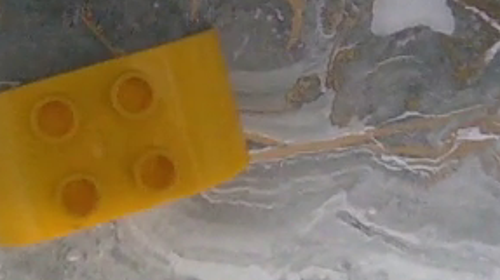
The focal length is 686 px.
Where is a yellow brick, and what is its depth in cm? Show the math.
Position in the image: (94, 138)
Edge pixels: (78, 69), (121, 216)
Span in pixels = sqrt((121 - 78)**2 + (216 - 69)**2) = 153 px
Actual span ~ 3.1 cm
Depth = focal length * actual span / span in pixels = 686 * 3.1 / 153 = 13.9 cm
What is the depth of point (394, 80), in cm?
16.6
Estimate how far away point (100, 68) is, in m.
0.136
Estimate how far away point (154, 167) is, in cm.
13.9
